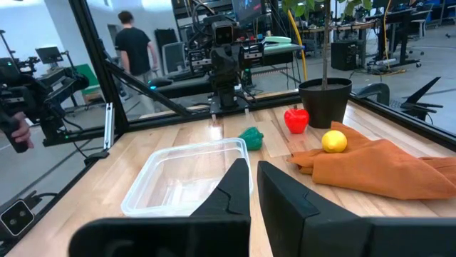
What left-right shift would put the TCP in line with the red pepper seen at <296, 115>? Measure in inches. Relative to the jaws, the side-to-side position of the red pepper seen at <296, 115> is 5.8 inches right.
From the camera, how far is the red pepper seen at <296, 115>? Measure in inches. Measured from the camera, the red pepper seen at <296, 115> is 20.8 inches away.
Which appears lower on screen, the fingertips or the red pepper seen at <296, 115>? The fingertips are lower in the picture.
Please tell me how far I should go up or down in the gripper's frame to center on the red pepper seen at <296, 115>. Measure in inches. For the arm to point straight at the red pepper seen at <296, 115>, its up/down shift in the gripper's frame is 3.8 inches down.
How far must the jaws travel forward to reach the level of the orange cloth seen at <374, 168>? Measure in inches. In the pointing direction, the distance still to close between the jaws and the orange cloth seen at <374, 168> is 7.7 inches.
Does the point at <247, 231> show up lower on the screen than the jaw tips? Yes.
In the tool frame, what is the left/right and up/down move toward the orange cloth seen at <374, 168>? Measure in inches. The sideways and vertical offset from the gripper's axis to the orange cloth seen at <374, 168> is 7.9 inches right and 4.4 inches down.
